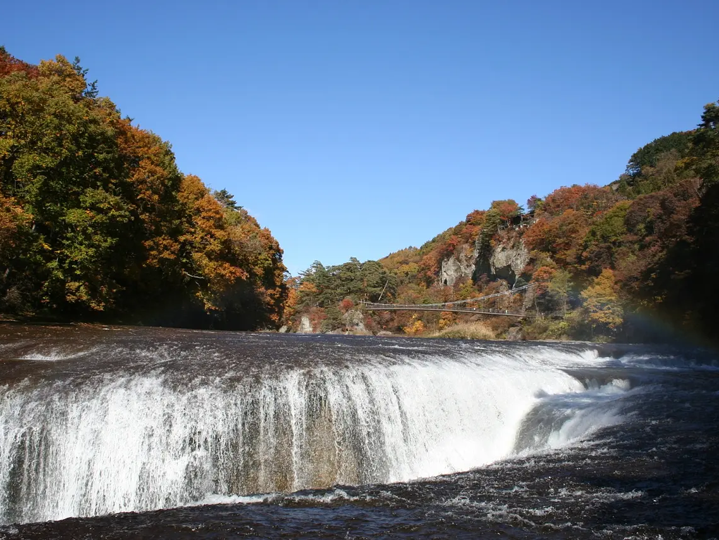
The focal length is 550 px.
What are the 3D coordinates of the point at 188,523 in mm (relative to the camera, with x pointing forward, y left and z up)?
(7807, 2437, -3619)

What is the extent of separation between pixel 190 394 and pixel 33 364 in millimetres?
3620

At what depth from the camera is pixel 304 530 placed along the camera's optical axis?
757 cm

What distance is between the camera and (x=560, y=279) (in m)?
55.6

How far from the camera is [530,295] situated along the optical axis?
64.9 metres

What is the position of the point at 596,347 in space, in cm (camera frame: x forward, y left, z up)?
(2823, -1204, -396)

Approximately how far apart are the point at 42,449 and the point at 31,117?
1650 cm

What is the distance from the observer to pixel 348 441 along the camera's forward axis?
1155cm

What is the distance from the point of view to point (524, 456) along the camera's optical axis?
41.3ft

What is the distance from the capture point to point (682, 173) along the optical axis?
55764 mm

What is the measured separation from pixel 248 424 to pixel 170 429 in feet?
4.88

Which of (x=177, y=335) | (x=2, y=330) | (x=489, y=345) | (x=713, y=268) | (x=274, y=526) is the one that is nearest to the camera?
(x=274, y=526)

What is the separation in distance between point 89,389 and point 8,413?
1.34 meters

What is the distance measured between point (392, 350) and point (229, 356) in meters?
6.13

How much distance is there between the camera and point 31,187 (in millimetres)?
20689

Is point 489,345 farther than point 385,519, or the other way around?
point 489,345

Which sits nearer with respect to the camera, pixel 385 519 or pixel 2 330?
pixel 385 519

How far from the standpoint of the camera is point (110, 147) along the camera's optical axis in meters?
24.3

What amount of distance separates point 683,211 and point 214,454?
3414 cm

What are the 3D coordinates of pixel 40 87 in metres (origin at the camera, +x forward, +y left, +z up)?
(21.81, 12.80, 7.29)

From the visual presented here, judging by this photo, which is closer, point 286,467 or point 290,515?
point 290,515

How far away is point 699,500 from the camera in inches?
324

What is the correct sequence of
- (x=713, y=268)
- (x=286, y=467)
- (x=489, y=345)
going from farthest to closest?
(x=713, y=268) → (x=489, y=345) → (x=286, y=467)
